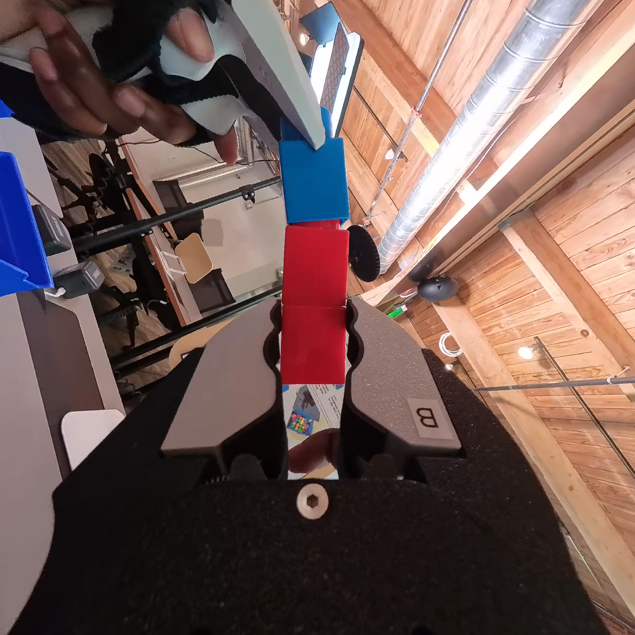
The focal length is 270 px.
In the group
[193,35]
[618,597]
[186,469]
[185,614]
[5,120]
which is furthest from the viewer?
[618,597]

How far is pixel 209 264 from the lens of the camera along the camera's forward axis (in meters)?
1.904

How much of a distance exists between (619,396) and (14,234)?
350.1cm

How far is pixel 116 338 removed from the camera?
2235mm

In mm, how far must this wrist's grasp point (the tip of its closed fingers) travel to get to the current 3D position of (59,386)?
487

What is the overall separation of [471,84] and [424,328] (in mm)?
2947

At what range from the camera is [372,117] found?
332.7cm

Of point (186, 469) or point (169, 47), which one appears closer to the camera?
point (186, 469)

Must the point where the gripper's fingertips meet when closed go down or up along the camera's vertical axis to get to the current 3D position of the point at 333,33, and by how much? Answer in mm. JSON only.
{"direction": "up", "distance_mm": 707}

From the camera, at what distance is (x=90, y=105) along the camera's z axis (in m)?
0.125

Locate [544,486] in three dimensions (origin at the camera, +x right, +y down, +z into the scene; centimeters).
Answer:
(280.8, 208.4, 329.5)

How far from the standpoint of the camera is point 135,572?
4.1 cm

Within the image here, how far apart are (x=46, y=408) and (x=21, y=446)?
6.9cm

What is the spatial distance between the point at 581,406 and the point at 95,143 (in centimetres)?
730.8

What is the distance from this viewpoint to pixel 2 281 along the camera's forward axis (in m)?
0.284

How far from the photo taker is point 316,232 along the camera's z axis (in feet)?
0.386

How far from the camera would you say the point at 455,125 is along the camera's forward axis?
1.661 meters

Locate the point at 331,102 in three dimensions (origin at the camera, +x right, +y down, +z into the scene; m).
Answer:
(0.036, -0.538, 0.667)

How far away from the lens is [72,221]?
7.768ft

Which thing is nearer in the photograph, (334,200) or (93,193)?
(334,200)

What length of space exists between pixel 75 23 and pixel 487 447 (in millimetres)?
218

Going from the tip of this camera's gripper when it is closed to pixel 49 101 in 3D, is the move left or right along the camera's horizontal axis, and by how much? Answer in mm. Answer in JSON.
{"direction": "left", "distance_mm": 120}

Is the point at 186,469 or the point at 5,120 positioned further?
the point at 5,120

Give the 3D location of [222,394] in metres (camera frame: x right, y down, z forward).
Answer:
(-0.027, 0.022, 0.075)

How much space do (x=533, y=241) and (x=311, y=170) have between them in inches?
105.19

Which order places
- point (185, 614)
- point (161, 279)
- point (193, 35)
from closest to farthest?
point (185, 614)
point (193, 35)
point (161, 279)

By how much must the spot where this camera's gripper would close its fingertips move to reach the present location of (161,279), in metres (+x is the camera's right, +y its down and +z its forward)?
(-1.070, -0.254, 1.686)
